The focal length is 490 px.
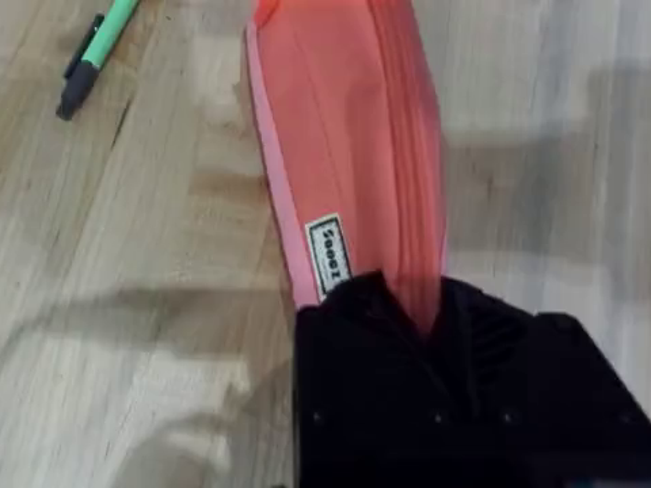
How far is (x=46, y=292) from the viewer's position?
23.4cm

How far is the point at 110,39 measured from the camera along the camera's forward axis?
0.861ft

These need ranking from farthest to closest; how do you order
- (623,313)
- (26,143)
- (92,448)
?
(623,313) > (26,143) > (92,448)

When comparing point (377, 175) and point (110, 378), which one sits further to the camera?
point (110, 378)

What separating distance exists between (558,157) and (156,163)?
0.771 ft

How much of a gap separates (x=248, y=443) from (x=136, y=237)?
0.387ft

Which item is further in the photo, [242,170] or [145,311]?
[242,170]

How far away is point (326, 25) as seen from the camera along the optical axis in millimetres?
205

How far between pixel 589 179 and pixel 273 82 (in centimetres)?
20.4

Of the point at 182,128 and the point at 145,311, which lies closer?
the point at 145,311

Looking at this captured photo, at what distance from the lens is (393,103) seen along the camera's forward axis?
7.44 inches

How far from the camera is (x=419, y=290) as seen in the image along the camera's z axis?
0.179 meters

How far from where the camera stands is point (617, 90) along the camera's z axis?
0.330 m

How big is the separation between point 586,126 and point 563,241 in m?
0.078

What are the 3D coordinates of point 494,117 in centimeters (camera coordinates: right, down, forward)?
(10.1, -7.6, 30.7)

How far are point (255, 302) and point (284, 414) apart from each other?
0.187ft

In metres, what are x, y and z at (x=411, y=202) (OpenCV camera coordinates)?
(0.031, -0.015, 0.184)

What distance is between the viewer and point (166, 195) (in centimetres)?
25.6

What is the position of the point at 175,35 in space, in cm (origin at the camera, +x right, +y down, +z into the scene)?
(-8.6, -11.9, 27.8)

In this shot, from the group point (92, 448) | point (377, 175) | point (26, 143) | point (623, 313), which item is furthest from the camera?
point (623, 313)

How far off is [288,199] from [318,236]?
0.075 feet

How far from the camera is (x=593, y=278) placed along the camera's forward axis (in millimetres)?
295

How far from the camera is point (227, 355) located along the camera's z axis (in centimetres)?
24.4
